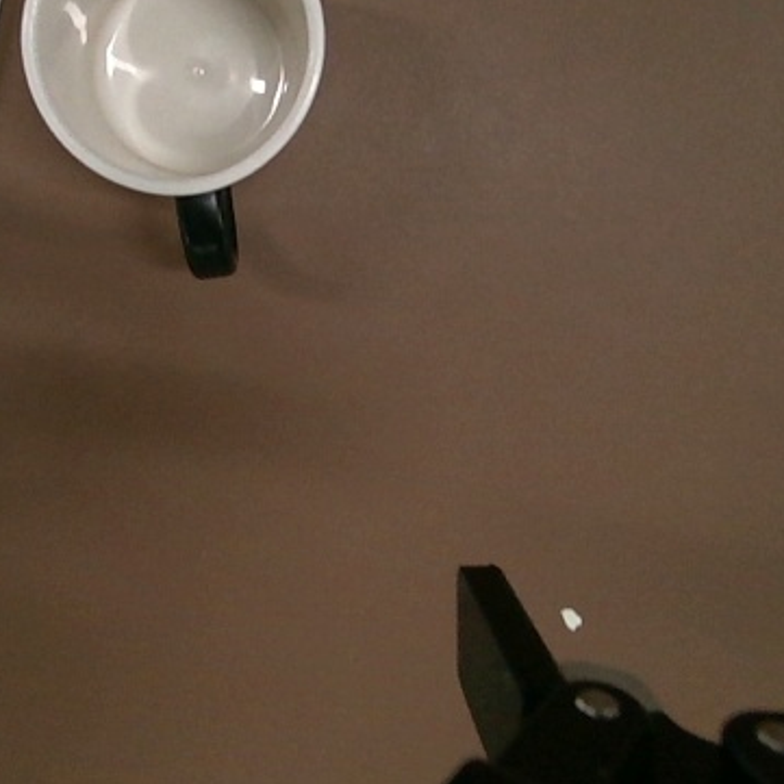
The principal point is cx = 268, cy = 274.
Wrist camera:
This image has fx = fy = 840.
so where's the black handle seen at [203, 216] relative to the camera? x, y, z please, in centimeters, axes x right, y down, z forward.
(-2.3, -2.1, 29.6)
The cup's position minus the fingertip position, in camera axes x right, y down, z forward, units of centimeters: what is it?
(-2.8, -16.2, 17.8)
